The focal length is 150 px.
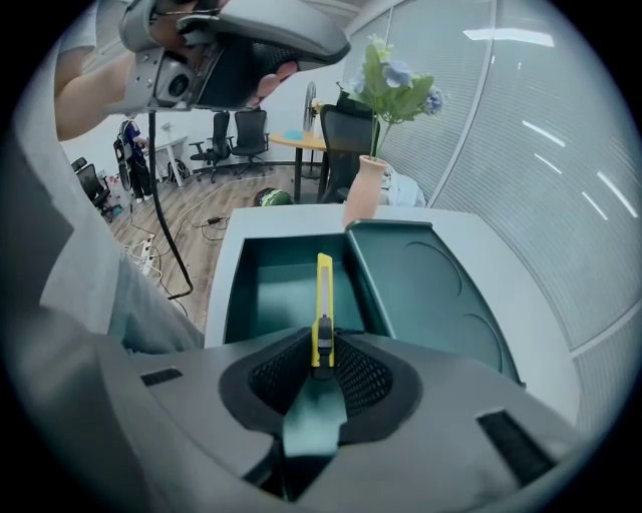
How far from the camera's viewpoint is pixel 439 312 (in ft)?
0.373

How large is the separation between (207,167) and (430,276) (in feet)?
11.912

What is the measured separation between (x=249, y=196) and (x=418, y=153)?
1.887 metres

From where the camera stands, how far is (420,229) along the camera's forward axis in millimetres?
191

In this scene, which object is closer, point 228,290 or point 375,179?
point 228,290

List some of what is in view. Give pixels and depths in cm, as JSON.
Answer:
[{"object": "knife", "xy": [323, 296], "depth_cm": 12.9}]

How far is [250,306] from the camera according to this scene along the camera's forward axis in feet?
0.521

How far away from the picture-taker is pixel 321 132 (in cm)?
118.4

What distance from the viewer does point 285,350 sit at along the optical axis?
0.232 ft

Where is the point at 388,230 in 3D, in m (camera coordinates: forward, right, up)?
(0.180, 0.087, 0.027)

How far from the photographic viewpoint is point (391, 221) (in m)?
0.179

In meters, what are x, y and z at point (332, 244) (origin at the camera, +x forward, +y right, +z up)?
(0.192, 0.016, 0.010)

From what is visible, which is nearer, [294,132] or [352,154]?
[352,154]

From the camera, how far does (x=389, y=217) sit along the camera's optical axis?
1.126 ft

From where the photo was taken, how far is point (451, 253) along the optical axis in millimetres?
162

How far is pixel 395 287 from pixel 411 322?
0.035 m

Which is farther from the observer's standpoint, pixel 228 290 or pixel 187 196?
pixel 187 196

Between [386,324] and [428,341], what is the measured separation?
0.041 metres
